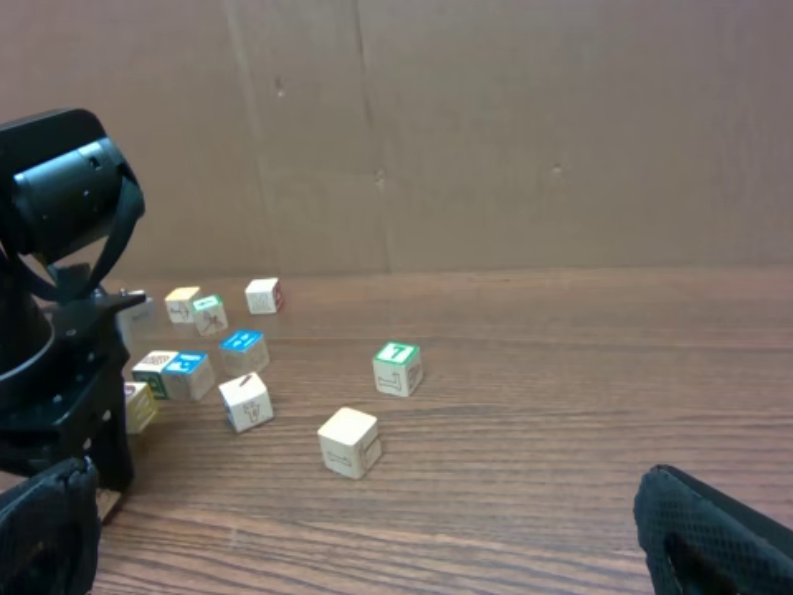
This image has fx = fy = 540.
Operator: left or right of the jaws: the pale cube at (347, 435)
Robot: Left
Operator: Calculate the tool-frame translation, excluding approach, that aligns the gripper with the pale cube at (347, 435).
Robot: Left 23 mm / down 154 mm
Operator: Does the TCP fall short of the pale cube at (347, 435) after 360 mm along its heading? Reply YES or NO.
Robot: NO
